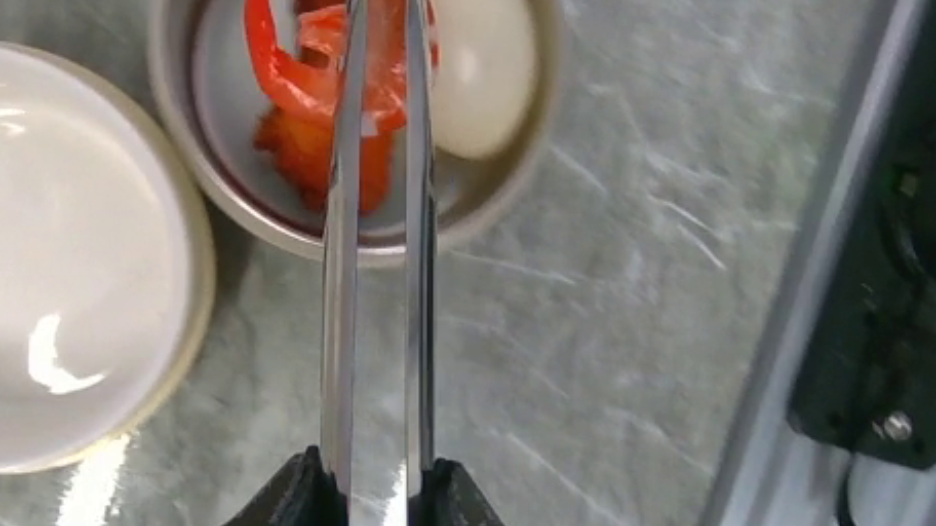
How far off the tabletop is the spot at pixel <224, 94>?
About 2.3 centimeters.
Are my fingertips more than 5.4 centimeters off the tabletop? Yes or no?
Yes.
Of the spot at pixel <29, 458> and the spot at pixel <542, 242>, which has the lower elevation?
The spot at pixel <542, 242>.
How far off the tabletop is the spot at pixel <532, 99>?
About 3.7 centimeters.
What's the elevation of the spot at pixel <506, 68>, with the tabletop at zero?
About 4.4 centimeters.
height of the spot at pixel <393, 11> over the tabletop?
About 10.5 centimeters.
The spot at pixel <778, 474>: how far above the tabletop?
About 0.0 centimeters.
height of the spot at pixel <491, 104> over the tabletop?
About 4.2 centimeters.
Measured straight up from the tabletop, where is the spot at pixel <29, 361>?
About 1.8 centimeters.
